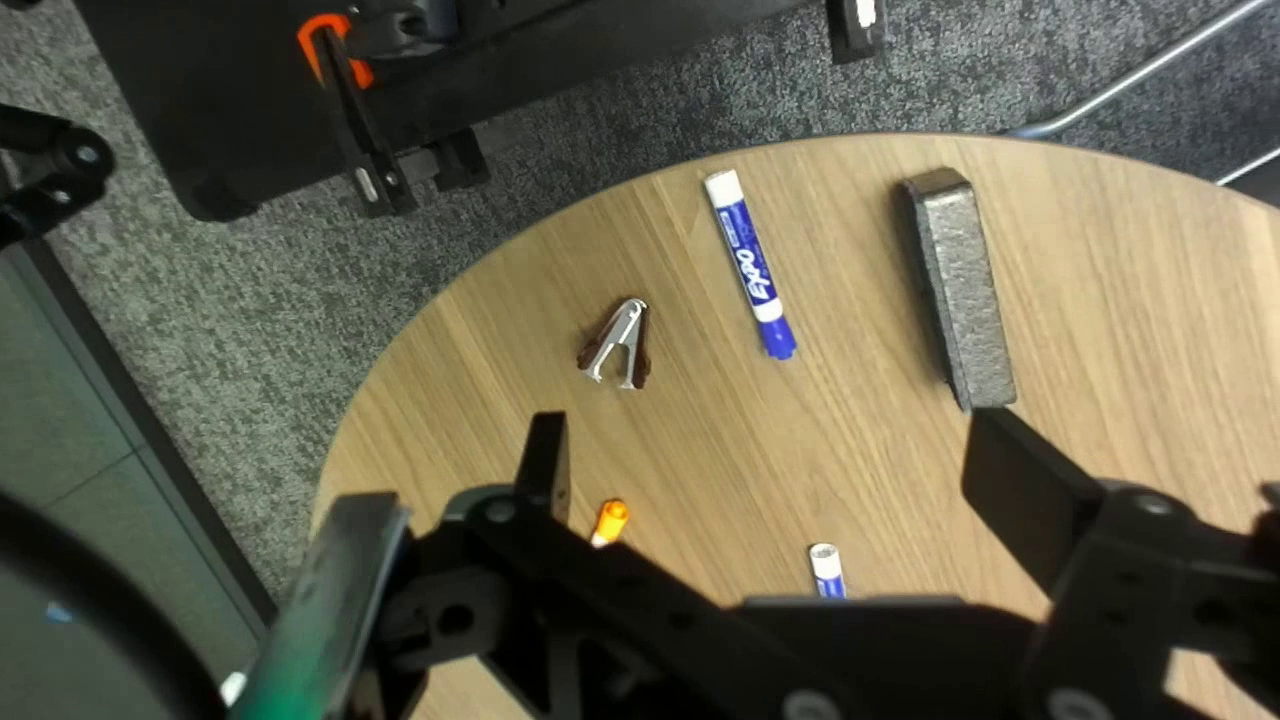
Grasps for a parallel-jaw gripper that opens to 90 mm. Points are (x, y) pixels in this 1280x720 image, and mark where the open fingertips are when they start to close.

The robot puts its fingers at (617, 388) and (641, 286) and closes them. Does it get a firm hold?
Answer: Yes

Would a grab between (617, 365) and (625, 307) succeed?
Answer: No

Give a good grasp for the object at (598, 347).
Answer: [[581, 324], [665, 350]]

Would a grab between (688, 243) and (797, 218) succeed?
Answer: Yes

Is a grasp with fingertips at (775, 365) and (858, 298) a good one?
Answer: No

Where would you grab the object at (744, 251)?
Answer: [[725, 276], [784, 256]]

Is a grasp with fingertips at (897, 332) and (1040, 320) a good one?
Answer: Yes

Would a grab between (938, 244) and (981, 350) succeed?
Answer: No

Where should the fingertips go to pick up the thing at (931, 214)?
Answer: [[908, 291], [1005, 267]]

